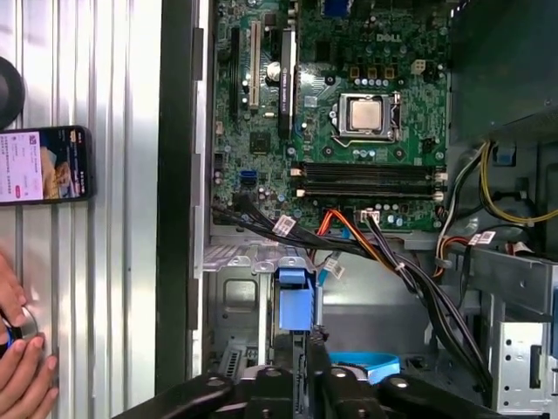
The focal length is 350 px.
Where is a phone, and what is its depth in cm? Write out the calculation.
Location: (45, 161)
Edges: (44, 127), (47, 202)
Apparent size = √((47 − 44)² + (202 − 127)²) = 75 px
Actual size ≈ 7.9 cm
Depth = focal length × actual size / apparent size = 350 × 7.9 / 75 = 36.9 cm
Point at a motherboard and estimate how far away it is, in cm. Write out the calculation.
Location: (332, 87)
Edges: (215, 112), (446, 116)
Apparent size = √((446 − 215)² + (116 − 112)²) = 231 px
Actual size ≈ 24.3 cm
Depth = focal length × actual size / apparent size = 350 × 24.3 / 231 = 36.8 cm
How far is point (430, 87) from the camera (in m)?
0.36
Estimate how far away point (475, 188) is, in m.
0.37
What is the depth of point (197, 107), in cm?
20.9
